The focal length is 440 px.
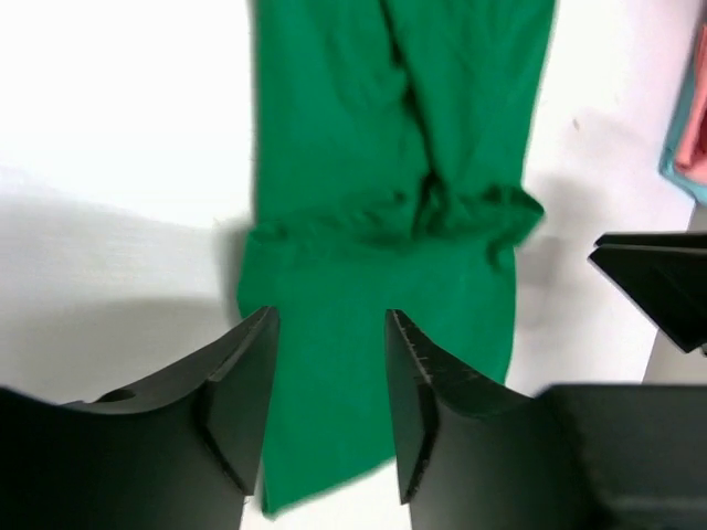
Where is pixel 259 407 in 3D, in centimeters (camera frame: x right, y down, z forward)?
(-2.5, 4.0, 12.4)

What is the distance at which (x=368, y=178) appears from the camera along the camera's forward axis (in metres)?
0.246

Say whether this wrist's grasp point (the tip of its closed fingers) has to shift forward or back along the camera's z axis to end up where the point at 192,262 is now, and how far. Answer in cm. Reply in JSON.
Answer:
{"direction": "forward", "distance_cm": 5.2}

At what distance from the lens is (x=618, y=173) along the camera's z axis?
1.457 ft

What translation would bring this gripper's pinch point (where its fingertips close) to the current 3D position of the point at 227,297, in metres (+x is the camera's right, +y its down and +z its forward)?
(-0.054, -0.003, 0.067)

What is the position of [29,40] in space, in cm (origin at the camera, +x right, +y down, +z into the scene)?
(-10.9, -7.9, 14.8)

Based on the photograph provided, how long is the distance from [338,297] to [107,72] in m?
0.158

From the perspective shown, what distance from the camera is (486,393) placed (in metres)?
0.076

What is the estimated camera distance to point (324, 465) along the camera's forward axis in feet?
0.916

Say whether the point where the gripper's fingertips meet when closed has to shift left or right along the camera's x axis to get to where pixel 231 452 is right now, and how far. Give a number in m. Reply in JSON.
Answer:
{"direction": "left", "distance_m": 0.020}

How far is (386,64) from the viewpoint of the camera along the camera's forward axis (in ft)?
0.768

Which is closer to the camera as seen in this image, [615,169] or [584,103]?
[584,103]

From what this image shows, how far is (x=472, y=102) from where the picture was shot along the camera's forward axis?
0.275m

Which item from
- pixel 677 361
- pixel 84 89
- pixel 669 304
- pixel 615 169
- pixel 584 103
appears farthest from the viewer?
pixel 677 361

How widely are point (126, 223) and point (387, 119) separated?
0.488 ft

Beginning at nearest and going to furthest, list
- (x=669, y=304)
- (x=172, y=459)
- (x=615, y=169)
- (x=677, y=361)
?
(x=172, y=459)
(x=669, y=304)
(x=615, y=169)
(x=677, y=361)

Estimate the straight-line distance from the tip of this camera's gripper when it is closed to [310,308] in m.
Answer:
0.100

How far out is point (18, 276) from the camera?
0.533 feet

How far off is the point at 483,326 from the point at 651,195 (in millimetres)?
330

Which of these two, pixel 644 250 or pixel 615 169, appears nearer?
pixel 644 250

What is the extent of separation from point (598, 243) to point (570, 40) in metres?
0.163

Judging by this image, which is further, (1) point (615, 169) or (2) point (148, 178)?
(1) point (615, 169)

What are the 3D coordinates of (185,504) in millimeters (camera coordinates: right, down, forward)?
(-27, 40, 72)

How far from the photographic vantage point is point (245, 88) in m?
0.196

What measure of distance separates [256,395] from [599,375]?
55.9cm

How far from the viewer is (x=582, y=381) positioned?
52.0 cm

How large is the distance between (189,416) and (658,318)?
31.8cm
